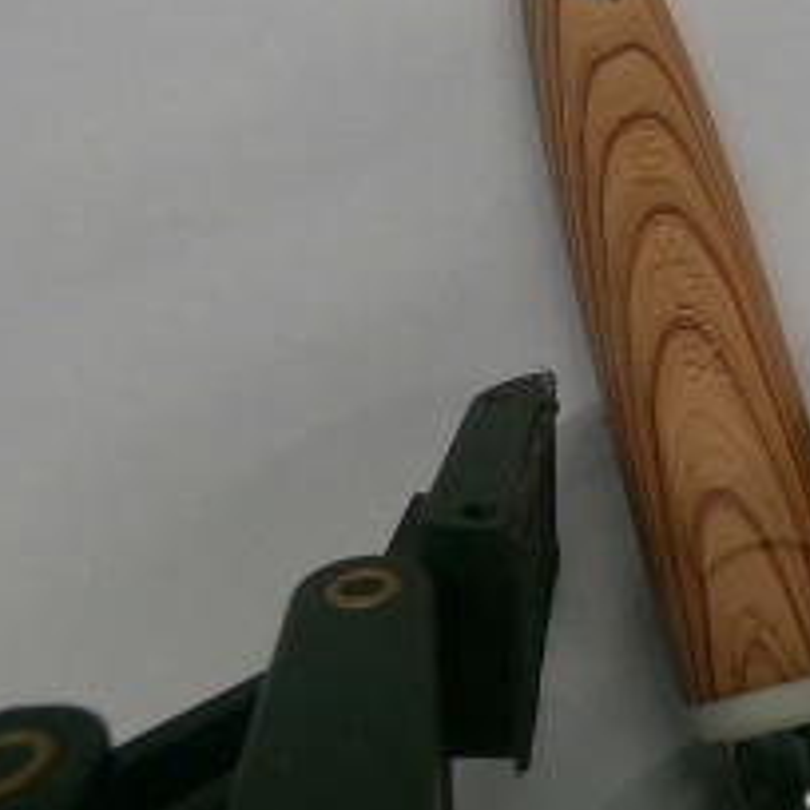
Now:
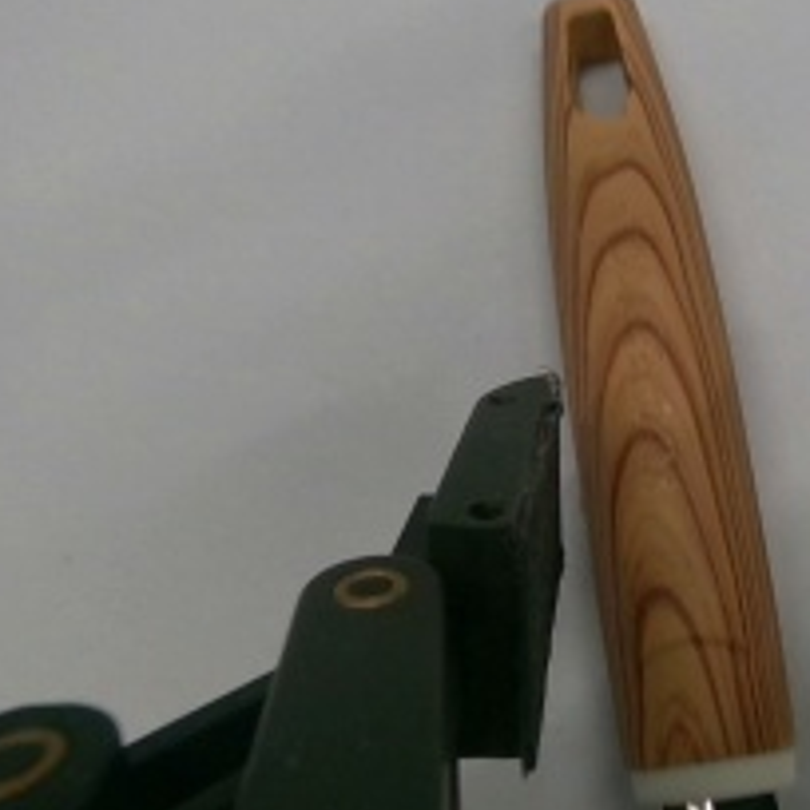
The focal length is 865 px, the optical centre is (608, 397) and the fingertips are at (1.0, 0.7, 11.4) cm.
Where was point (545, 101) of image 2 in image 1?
[529, 19]
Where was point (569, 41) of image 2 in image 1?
out of view
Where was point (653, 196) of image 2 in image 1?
[663, 79]
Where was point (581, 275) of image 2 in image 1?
[589, 165]
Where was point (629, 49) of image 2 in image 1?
out of view
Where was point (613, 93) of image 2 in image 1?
out of view
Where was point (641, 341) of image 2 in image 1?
[668, 226]
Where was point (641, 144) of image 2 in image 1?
[643, 28]
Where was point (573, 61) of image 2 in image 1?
out of view
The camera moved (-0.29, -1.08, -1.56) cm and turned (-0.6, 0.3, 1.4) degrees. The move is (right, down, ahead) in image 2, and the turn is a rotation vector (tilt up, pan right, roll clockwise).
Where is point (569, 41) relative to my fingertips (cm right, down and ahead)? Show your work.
Match in image 1: out of view, so can't triangulate
Estimated depth ≈ 13.8 cm
Right of the camera = (x - centre x) × depth / focal length = (569 - 608) × 13.8 / 865 = -0.6 cm
Down from the camera = (y - centre y) × depth / focal length = (41 - 397) × 13.8 / 865 = -5.7 cm
Offset = (right, down, depth) - fingertips = (-0.6, -5.7, 13.8) - (1.0, 0.7, 11.4) = (-1.6, -6.4, 2.4) cm
Between the fingers? no
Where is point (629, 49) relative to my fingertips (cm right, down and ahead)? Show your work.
Match in image 1: out of view, so can't triangulate
Estimated depth ≈ 13.6 cm
Right of the camera = (x - centre x) × depth / focal length = (629 - 608) × 13.6 / 865 = 0.3 cm
Down from the camera = (y - centre y) × depth / focal length = (49 - 397) × 13.6 / 865 = -5.5 cm
Offset = (right, down, depth) - fingertips = (0.3, -5.5, 13.6) - (1.0, 0.7, 11.4) = (-0.7, -6.2, 2.2) cm
Between the fingers? no
